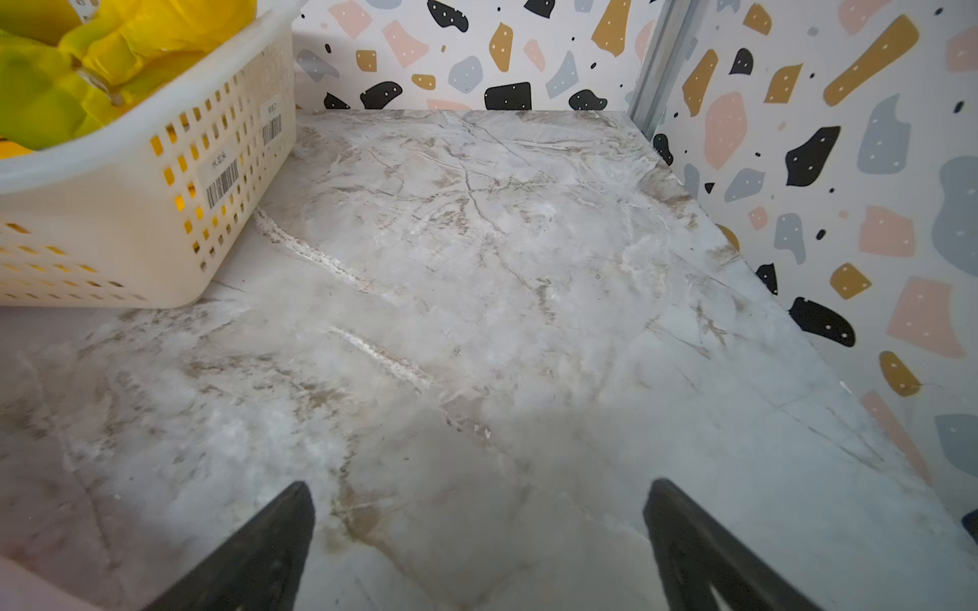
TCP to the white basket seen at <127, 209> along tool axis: 82 millimetres
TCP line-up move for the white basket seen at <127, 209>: Left 151 millimetres / up 57 millimetres
